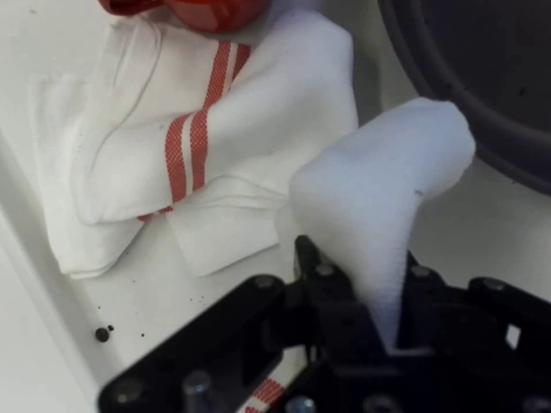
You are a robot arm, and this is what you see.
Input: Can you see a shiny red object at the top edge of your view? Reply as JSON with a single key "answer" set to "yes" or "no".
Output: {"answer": "yes"}
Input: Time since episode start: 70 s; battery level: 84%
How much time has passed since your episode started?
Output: 70 seconds have passed since the episode started.
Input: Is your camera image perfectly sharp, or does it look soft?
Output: The image looks somewhat soft and slightly blurry, especially near the gripper.
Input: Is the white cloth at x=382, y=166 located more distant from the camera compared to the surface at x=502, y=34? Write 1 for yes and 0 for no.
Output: 0
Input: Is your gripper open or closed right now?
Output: My gripper is closed, pinching some white fabric.
